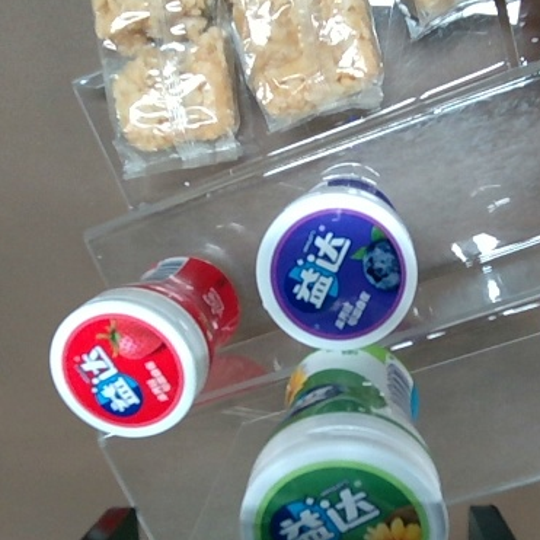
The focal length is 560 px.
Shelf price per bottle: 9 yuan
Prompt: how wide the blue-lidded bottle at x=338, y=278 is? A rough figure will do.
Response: 54 mm.

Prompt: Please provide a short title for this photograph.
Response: Bottles and Wrapped Snacks on Clear Trays

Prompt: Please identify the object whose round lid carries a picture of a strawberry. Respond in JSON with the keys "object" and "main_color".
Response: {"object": "bottle", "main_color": "red"}

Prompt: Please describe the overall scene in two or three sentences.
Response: Three bottles with white-rimmed lids, labelled in red, purple-blue and green, are resting on a stepped transparent plastic display. Behind them, pale crumbly snacks in clear wrappers lie on the same kind of transparent surface. The tips of two dark gripper fingers are visible at the bottom edge of the photograph.

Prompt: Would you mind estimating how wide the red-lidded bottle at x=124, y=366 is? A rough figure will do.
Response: 52 mm.

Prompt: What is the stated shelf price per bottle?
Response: 9 yuan

